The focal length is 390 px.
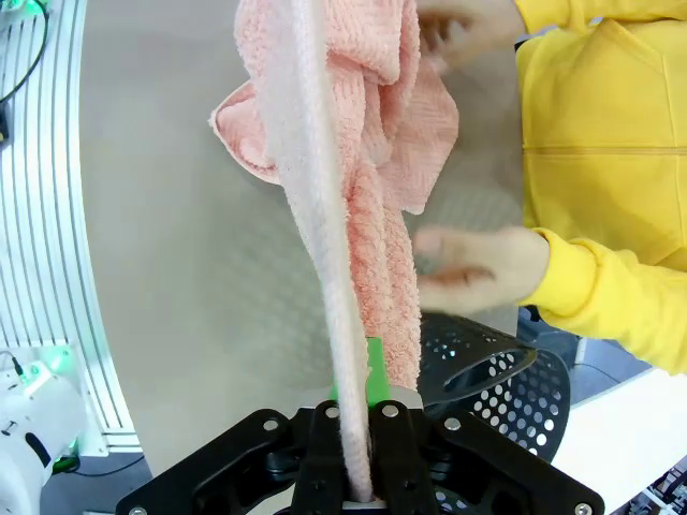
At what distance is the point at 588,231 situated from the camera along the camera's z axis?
1.427ft

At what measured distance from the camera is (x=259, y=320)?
483 millimetres

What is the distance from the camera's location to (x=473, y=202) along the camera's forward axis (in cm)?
51.7

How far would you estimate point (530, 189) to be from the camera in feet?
1.717

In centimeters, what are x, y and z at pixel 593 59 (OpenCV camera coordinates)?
(30.1, -25.1, 35.8)

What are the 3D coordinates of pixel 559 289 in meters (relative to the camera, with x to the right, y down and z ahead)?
(0.183, 0.020, 0.298)

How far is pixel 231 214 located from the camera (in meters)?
0.448

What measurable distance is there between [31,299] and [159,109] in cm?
43.1

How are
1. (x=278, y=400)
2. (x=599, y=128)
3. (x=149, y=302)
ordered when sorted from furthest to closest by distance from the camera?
1. (x=278, y=400)
2. (x=149, y=302)
3. (x=599, y=128)

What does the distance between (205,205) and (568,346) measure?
4.283 ft

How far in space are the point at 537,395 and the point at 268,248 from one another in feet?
1.271

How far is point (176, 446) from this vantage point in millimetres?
495

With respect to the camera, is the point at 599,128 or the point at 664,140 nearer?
the point at 664,140

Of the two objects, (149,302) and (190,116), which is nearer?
(190,116)

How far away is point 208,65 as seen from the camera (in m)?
0.404

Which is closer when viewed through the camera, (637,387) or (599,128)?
(599,128)

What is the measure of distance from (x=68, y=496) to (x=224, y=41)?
2172 mm

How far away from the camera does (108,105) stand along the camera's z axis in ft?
1.260

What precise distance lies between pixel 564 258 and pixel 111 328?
519mm

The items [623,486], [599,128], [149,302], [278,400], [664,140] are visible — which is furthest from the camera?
[623,486]

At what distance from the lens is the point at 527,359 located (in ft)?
1.076

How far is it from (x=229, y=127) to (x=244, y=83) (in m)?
0.057

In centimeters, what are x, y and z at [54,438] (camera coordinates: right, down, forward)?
(-47.6, 28.2, 46.3)
